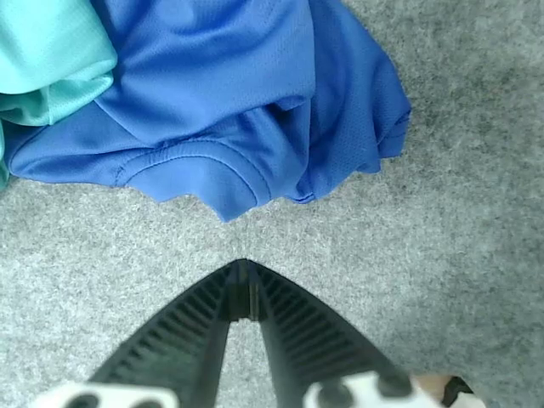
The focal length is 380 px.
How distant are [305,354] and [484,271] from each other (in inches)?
6.00

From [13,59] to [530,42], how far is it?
0.714ft

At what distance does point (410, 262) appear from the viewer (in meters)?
0.202

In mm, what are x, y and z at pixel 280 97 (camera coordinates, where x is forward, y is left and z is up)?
(148, -4, 41)

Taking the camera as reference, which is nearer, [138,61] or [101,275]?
[138,61]

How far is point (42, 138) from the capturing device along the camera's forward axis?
7.56 inches

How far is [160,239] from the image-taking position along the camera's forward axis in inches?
8.42

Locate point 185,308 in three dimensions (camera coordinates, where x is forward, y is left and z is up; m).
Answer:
(0.104, 0.023, -0.028)

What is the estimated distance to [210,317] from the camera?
0.327 feet

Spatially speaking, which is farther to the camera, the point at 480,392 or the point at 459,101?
the point at 480,392

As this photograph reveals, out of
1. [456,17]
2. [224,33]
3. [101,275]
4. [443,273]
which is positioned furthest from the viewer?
[101,275]

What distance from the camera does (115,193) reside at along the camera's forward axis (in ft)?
0.695

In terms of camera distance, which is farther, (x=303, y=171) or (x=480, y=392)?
(x=480, y=392)

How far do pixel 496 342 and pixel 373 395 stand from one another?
0.569ft

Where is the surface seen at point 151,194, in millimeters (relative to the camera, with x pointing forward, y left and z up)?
(193, 60, 5)

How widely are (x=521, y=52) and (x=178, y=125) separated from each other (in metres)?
0.161

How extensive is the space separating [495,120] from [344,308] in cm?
12.1

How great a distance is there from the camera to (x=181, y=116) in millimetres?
171

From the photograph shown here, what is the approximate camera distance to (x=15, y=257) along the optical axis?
0.745 feet

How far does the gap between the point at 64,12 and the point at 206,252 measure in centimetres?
12.7

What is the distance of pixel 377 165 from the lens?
0.567 feet

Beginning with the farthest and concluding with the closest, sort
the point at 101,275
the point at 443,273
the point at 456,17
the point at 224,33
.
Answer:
the point at 101,275, the point at 443,273, the point at 456,17, the point at 224,33

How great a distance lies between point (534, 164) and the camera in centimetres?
18.6
